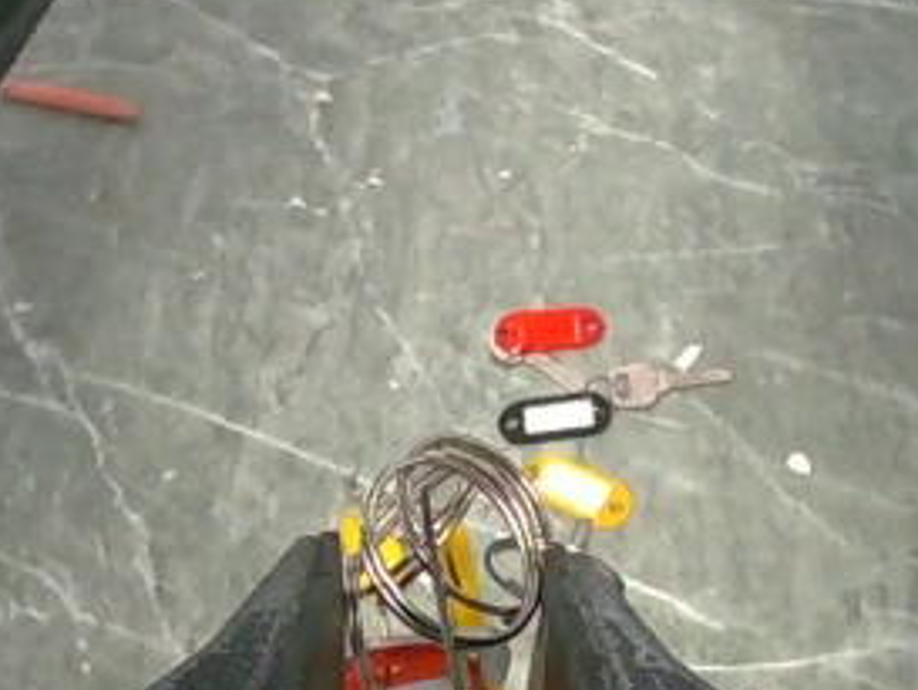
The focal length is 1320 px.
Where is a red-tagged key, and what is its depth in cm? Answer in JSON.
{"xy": [569, 328], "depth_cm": 59.9}
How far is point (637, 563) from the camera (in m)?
0.53
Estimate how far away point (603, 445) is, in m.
0.56
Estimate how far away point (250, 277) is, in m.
0.65
